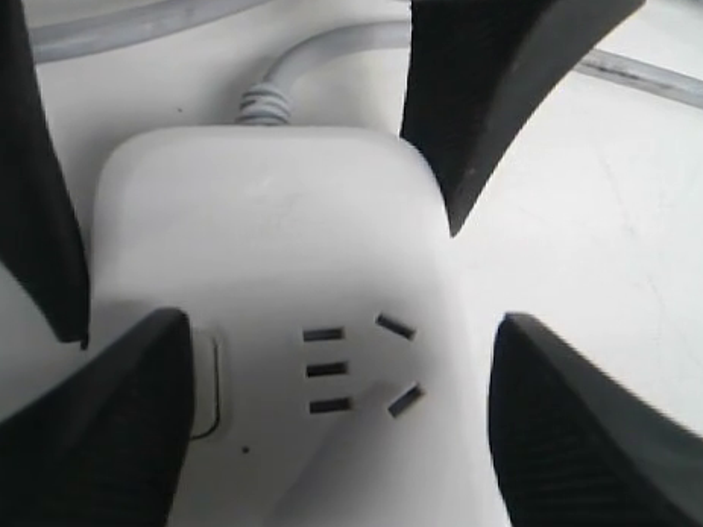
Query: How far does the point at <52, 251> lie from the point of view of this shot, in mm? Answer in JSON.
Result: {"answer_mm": 119}
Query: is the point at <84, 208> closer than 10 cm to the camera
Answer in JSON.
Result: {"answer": false}
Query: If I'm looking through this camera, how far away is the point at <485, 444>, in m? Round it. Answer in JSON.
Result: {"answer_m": 0.14}
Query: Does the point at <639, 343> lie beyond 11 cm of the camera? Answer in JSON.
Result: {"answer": true}
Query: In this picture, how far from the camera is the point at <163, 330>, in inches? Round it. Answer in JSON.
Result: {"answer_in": 4}
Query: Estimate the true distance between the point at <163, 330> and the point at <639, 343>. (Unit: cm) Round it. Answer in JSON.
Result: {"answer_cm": 13}
